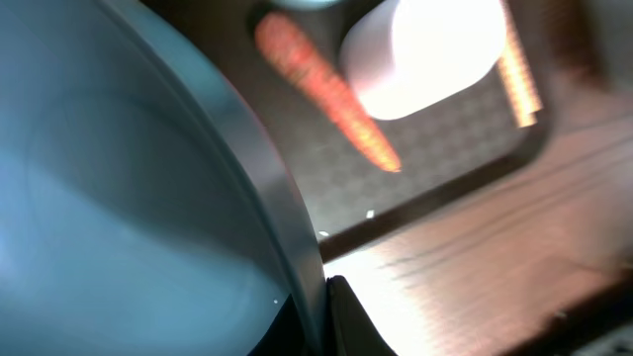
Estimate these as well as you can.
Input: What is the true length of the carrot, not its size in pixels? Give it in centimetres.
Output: 13.4 cm
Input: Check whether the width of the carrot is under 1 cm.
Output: no
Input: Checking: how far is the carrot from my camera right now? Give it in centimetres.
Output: 19.5 cm
